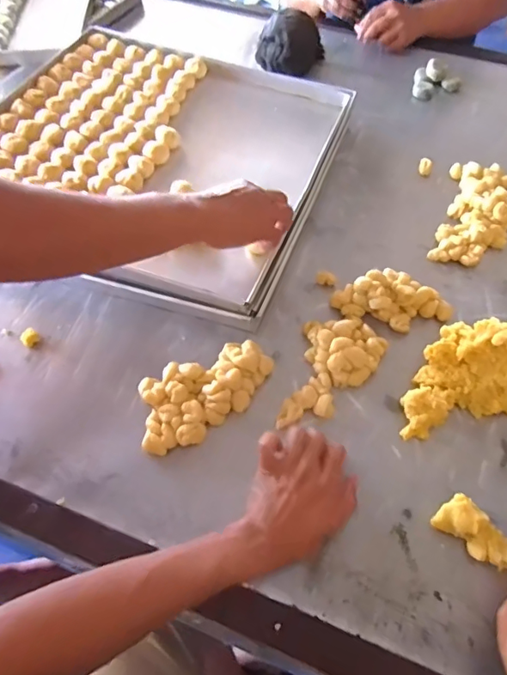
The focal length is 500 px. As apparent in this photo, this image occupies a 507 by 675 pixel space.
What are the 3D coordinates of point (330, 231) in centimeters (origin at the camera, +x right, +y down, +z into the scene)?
(12.1, -16.3, 75.8)

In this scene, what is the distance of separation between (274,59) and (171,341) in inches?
26.07

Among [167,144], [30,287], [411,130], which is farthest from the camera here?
[411,130]

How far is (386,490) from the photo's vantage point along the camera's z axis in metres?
0.51

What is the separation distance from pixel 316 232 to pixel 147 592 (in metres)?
0.55

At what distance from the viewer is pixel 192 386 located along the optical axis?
594 mm

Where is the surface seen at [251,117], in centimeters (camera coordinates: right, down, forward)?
(0.0, -37.9, 86.6)

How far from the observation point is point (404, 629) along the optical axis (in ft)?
1.45

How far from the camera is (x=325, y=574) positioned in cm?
47.0

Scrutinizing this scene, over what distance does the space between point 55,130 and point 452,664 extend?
0.88 meters

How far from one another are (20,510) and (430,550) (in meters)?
0.41

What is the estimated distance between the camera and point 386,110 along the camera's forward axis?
0.95 metres

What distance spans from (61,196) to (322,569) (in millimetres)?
417

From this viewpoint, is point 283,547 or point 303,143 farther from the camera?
point 303,143

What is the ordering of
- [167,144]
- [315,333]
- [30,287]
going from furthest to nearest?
[167,144] > [30,287] > [315,333]

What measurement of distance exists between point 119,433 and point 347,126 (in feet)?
2.20

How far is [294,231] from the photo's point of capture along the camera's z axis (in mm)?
705

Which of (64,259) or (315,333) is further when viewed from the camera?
(315,333)

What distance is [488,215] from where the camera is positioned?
0.72m

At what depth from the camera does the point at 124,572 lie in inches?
15.08

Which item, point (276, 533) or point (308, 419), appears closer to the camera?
point (276, 533)

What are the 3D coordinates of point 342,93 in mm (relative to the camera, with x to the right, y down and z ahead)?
(160, -433, 874)

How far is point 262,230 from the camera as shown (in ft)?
2.00
